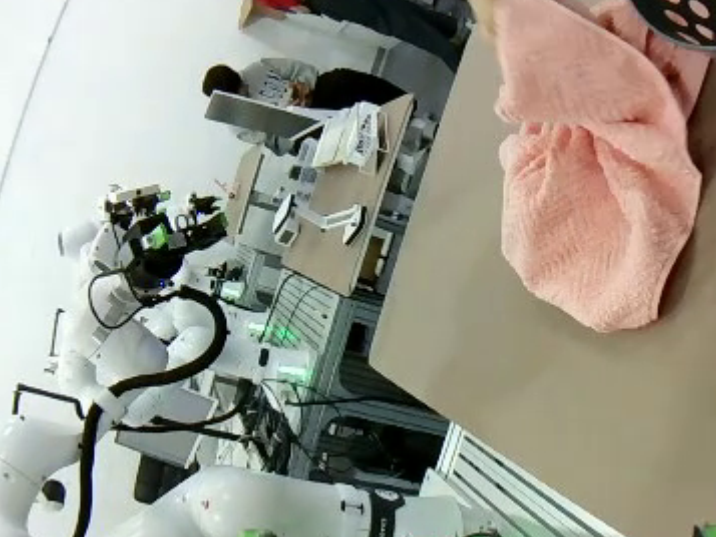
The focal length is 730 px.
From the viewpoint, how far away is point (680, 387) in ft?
1.65

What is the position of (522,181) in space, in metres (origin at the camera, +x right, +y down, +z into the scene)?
(0.160, -0.087, 0.699)

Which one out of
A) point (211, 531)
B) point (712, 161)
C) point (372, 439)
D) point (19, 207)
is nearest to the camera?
point (712, 161)

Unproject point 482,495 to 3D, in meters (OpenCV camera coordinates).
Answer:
(0.178, 0.333, 1.015)

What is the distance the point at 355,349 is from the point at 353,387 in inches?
4.95

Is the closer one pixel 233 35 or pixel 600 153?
pixel 600 153

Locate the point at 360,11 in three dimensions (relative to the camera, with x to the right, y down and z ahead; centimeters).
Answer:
(-1.5, -112.7, 305.2)

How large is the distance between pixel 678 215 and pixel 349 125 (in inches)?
73.42

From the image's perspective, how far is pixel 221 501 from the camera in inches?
34.85

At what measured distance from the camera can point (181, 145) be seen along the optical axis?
3704mm

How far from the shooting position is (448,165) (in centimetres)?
110.5

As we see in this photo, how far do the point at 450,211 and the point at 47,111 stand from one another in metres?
3.11

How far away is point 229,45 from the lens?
144.87 inches

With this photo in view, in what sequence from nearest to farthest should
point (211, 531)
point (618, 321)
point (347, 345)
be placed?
point (618, 321) → point (211, 531) → point (347, 345)

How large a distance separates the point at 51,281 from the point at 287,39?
5.805 feet

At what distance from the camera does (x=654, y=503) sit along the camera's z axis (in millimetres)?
489

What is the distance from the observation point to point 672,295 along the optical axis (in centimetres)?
54.3

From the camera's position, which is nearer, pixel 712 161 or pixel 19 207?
pixel 712 161

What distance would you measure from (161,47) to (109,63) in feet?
0.93

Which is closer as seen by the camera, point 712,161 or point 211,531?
point 712,161

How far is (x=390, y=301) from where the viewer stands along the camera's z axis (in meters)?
1.18

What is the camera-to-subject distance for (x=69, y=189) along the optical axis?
11.749 ft

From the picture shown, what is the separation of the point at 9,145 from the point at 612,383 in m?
3.61
